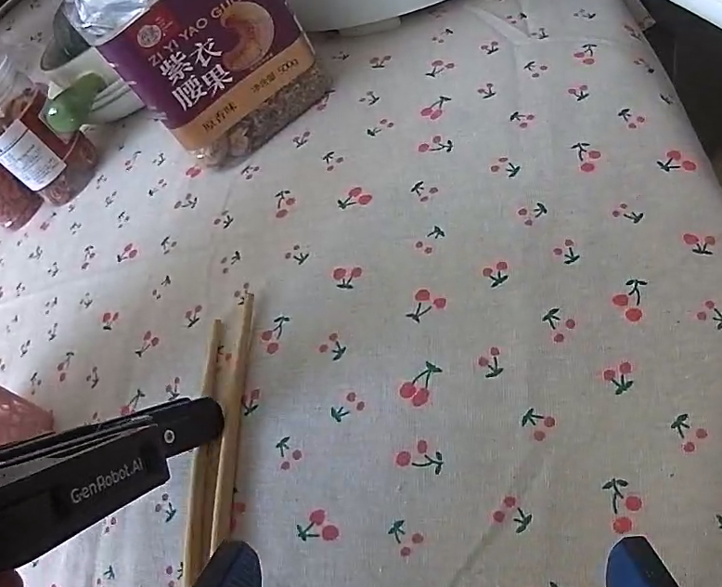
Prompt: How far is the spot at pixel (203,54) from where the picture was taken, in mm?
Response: 271 mm, roughly.

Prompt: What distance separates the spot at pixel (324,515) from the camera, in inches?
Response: Around 7.9 in.

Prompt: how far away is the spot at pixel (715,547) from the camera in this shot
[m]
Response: Depth: 0.139 m.

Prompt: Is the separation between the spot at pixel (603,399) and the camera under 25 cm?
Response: Yes

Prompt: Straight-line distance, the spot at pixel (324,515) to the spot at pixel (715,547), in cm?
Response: Around 13.8 cm.

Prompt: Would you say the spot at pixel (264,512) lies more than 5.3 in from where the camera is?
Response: Yes

